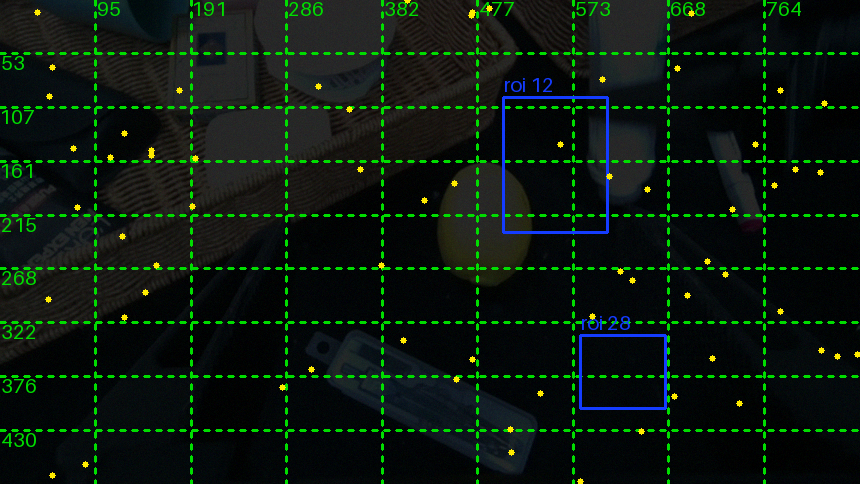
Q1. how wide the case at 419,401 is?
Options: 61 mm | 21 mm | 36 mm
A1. 36 mm

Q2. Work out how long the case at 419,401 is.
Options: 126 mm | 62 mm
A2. 126 mm

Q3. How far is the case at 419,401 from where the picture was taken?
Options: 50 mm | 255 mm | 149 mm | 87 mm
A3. 255 mm

